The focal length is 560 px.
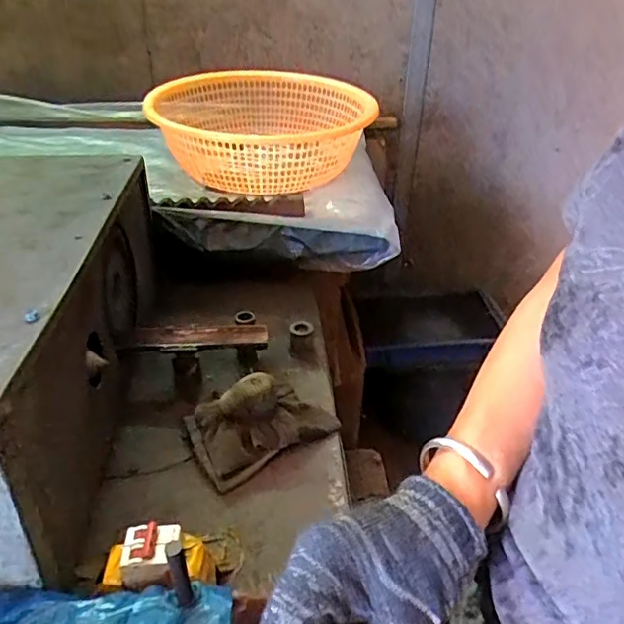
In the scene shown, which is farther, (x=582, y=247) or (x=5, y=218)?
(x=5, y=218)

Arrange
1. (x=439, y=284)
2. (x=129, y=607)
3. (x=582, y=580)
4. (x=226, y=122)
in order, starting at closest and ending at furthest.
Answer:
1. (x=582, y=580)
2. (x=129, y=607)
3. (x=226, y=122)
4. (x=439, y=284)

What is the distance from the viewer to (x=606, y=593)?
220 millimetres

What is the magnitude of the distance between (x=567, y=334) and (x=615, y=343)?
26 mm

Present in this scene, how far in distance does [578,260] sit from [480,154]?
1.267 m

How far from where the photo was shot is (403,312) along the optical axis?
64.58 inches

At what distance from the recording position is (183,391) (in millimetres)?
729

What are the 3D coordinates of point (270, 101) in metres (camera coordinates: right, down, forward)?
(-0.087, -0.439, 1.172)

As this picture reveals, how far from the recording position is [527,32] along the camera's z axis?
126.7 centimetres

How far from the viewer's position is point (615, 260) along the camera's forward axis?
0.246 meters

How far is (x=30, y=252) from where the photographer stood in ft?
1.845

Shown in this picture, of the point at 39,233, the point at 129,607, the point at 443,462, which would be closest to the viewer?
the point at 443,462

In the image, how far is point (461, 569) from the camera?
0.283 meters

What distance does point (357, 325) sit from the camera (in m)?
1.564

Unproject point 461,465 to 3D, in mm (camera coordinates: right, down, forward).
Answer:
(84, 87, 317)

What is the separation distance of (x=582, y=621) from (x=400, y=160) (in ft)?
4.223

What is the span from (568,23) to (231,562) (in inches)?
51.84

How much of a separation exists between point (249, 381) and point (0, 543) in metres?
0.288

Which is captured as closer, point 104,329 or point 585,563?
point 585,563

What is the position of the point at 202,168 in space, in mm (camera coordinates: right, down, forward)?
(-187, -246, 963)

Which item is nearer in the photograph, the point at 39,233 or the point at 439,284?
the point at 39,233

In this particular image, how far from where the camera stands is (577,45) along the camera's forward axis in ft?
4.215

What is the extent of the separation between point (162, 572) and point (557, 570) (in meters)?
0.326
